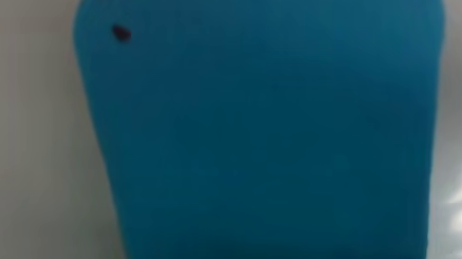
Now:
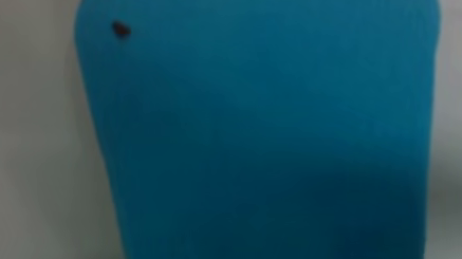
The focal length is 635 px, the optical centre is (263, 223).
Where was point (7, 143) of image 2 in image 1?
out of view
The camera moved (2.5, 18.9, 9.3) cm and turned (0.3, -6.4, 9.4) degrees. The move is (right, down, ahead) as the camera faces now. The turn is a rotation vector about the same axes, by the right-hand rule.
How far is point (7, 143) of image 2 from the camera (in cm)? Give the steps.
Same point in image 1: out of view, so can't triangulate
Estimated depth ≈ 11.1 cm
